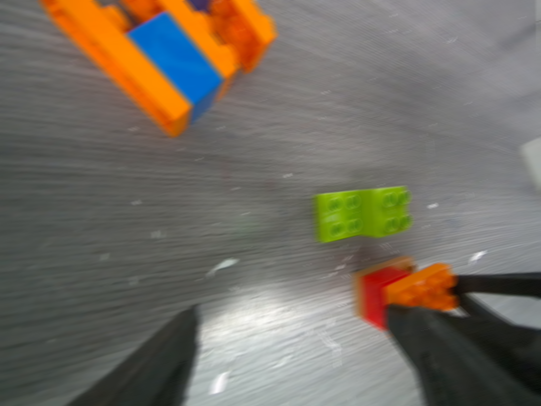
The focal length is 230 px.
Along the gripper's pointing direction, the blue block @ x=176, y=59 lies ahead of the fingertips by 4.6 centimetres.
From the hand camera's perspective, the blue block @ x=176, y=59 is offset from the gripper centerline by 9.3 centimetres up.
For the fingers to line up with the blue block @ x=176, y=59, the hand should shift 5.1 centimetres to the left.
